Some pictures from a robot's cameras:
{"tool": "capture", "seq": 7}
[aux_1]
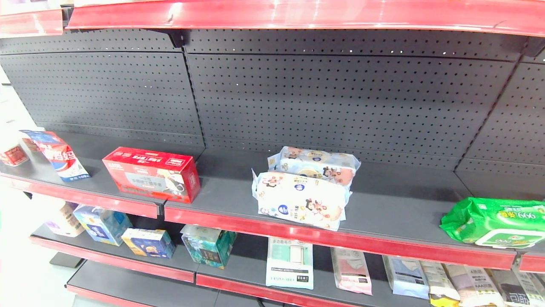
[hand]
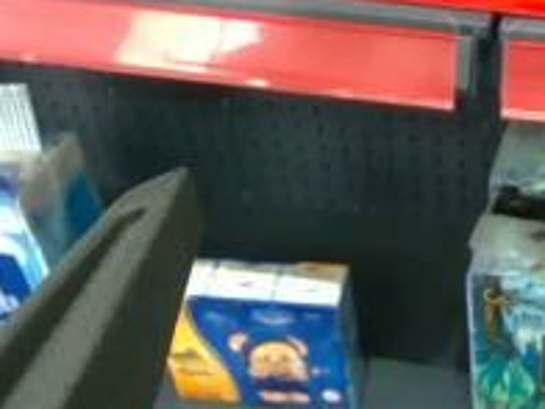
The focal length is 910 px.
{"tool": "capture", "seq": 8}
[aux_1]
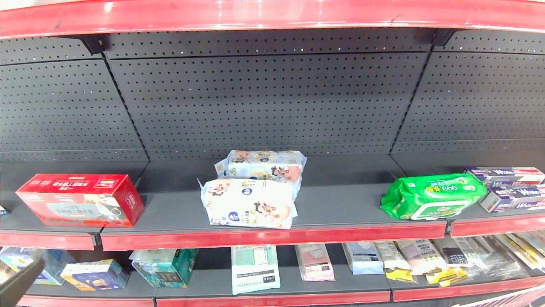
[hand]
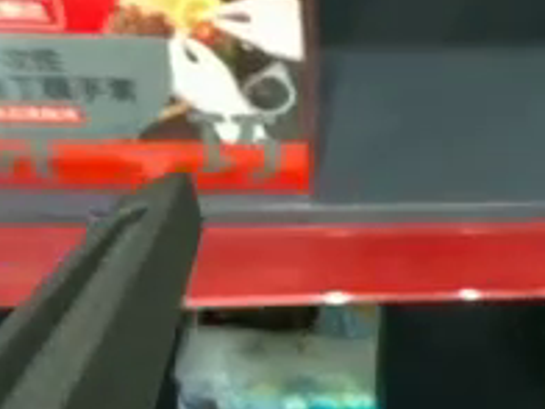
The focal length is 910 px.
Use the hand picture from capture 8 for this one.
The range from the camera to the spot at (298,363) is 62.4 centimetres.
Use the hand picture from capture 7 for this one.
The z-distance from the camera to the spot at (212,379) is 77.3 centimetres.
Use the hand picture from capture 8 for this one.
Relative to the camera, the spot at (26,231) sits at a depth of 45.1 centimetres.
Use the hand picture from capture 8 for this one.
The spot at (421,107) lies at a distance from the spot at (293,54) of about 11.8 centimetres.
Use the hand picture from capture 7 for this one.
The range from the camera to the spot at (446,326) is 82.8 centimetres.
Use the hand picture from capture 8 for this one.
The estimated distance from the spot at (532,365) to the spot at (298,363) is 30.3 centimetres.
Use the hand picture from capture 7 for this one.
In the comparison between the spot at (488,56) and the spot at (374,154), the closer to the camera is the spot at (488,56).
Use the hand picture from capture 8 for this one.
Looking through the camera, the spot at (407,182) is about 44.9 centimetres away.
